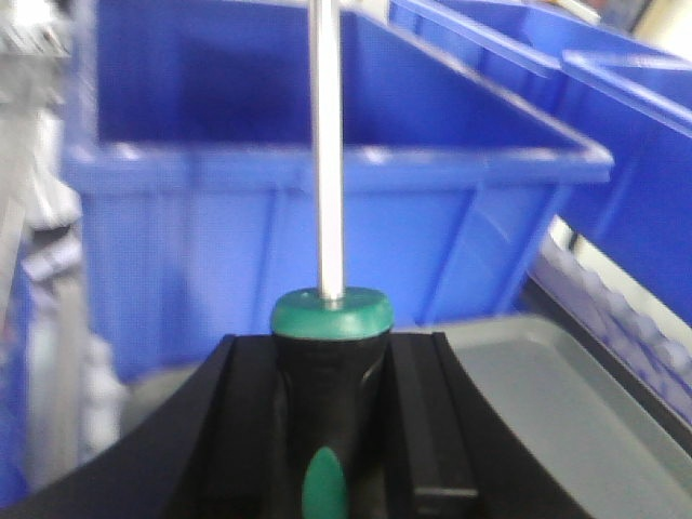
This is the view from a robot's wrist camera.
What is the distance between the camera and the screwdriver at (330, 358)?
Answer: Measured from the camera, the screwdriver at (330, 358) is 0.097 meters away.
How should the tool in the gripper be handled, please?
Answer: Hold it firmly by the handle and keep the tip of the metal shaft pointed away from people.
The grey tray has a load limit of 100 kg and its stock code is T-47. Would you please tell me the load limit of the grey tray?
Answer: 100 kg
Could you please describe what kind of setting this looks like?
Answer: A work area with storage bins
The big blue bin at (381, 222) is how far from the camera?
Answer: The big blue bin at (381, 222) appears at a camera distance of 0.347 meters.
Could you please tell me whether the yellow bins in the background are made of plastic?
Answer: The bins are blue, not yellow.
